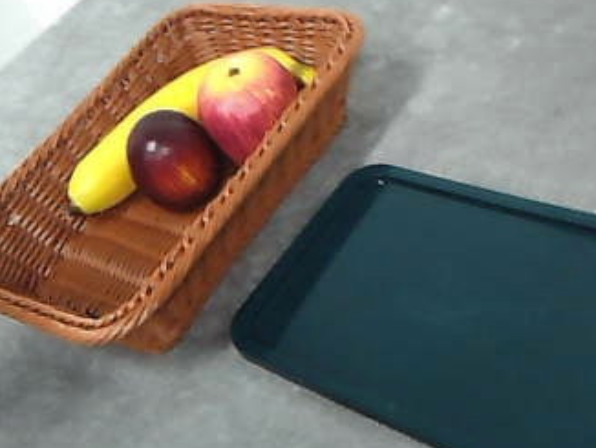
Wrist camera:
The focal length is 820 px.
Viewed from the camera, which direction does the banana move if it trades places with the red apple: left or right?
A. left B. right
B
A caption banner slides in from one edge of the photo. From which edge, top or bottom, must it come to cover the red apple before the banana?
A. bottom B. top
B
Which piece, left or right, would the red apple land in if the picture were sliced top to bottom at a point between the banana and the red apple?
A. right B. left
A
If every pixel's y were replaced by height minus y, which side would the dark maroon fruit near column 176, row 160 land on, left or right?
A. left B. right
A
